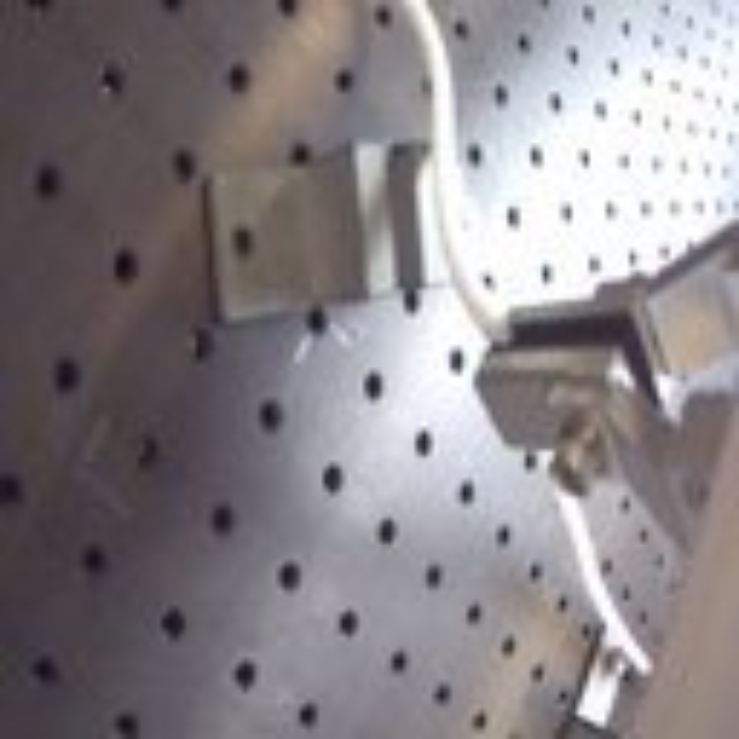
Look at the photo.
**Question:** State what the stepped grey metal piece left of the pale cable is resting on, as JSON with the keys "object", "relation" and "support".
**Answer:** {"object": "stepped grey metal piece", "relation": "on", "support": "metal surface with a grid of holes"}

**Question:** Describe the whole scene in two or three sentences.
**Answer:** A flat, grey metal surface covered in a regular grid of dark holes fills most of the view, with a bright glare toward the upper right. A plain grey stepped metal piece rests on it near the upper middle, and a larger metal assembly with a screw or bolt juts in from the right. A pale cable runs down from the top edge toward that assembly, and the picture is somewhat blurry.

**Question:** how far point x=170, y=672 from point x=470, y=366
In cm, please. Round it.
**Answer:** ~12 cm

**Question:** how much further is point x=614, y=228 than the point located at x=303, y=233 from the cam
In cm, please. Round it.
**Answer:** ~10 cm

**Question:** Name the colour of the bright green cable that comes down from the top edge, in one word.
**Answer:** White

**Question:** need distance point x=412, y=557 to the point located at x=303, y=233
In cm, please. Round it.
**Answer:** ~8 cm

